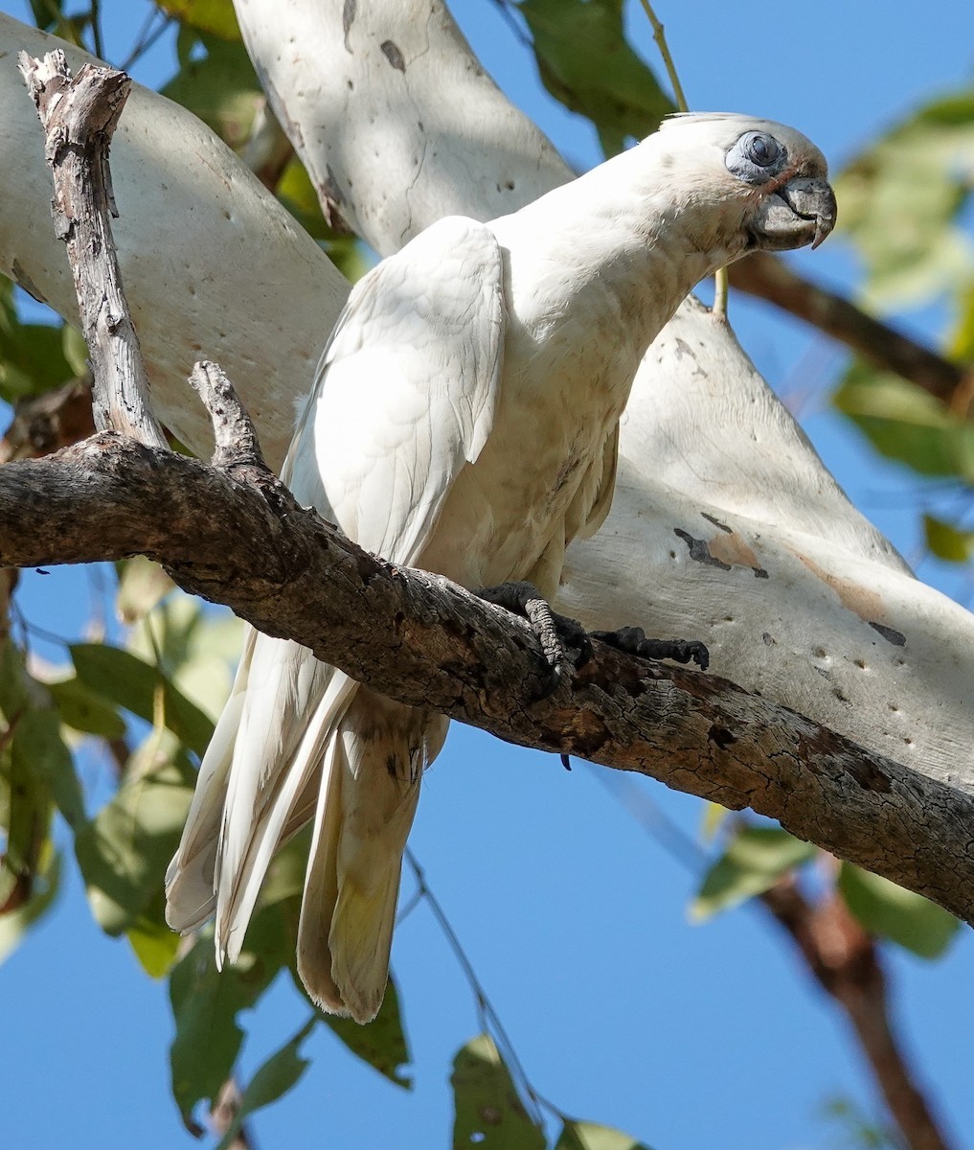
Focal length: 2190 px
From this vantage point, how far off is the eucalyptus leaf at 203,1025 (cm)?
82.5 cm.

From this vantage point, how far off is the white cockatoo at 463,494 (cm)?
74.8 cm.

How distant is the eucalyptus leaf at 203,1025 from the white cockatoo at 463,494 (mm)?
Approximately 233 mm.

